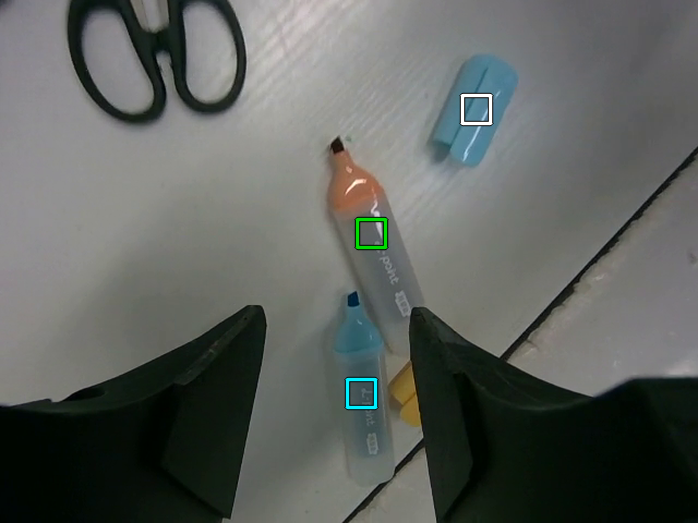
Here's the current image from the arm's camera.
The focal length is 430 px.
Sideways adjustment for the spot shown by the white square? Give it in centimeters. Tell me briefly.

My estimate is 5.7 centimeters to the right.

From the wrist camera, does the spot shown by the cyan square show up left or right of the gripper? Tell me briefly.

Should be right.

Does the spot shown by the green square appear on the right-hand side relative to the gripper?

yes

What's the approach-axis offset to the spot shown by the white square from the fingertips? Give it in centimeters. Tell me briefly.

7.7 centimeters.

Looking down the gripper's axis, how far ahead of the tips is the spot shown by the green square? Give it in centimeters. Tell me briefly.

4.3 centimeters ahead.

